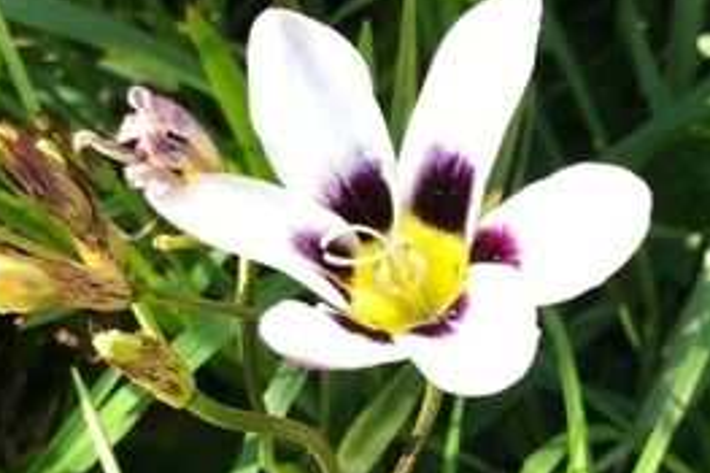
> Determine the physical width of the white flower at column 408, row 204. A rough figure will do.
About 5 cm across.
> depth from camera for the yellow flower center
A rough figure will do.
It's roughly 32 cm from the lens.
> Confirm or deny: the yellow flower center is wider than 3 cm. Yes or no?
No
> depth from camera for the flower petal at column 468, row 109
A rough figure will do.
Looks like 31 cm.
